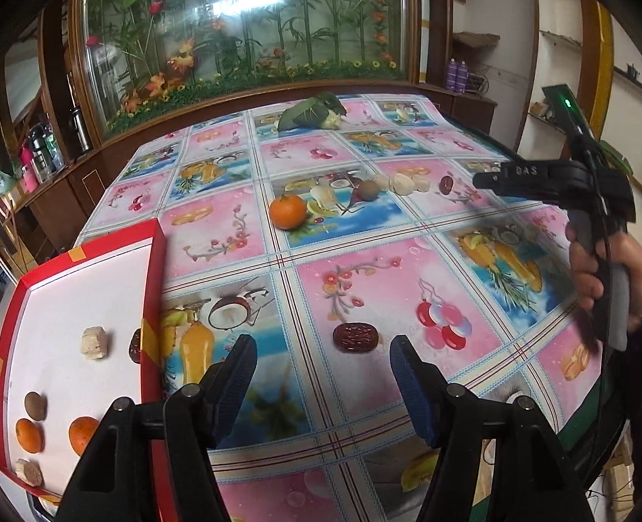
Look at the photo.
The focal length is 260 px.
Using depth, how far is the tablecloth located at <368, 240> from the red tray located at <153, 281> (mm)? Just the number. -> 193
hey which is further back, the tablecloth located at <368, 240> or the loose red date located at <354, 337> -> tablecloth
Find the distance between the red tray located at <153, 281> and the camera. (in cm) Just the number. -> 18.1
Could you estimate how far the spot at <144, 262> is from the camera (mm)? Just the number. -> 218
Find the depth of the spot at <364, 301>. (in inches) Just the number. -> 7.3
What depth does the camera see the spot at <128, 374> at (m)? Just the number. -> 0.138
